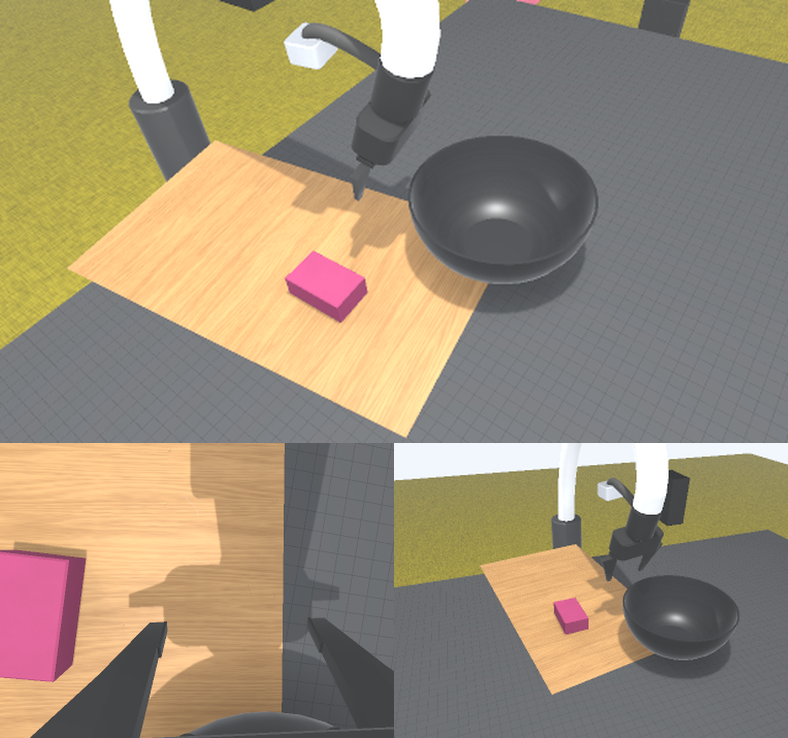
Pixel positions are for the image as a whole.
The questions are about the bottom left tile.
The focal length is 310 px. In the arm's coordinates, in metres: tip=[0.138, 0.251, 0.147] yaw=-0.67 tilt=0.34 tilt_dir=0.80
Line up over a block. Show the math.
Block: at (28, 615)
Where the gripper would land: (227, 598)
Error right in the image ≈ -0.113 m
Error up in the image ≈ 0.000 m
Image right, in the arm's axes = (cos(yaw), sin(yaw)) = (cos(-0.67), sin(-0.67)) = (0.784, -0.621)
Image up, in the arm's axes = (-sin(yaw), cos(yaw)) = (0.621, 0.784)
Move = error right × image right + error up × image up = -0.113 × (0.784, -0.621) + 0.000 × (0.621, 0.784) = (-0.089, 0.070) m
Target = tip + move = (0.138, 0.251) + (-0.089, 0.070) = (0.049, 0.321) m
Distance to move = √((-0.089)² + 0.070²) = 0.113 m
Lined up already (within 0.02 m)? 0.113 ≥ 0.02, so no
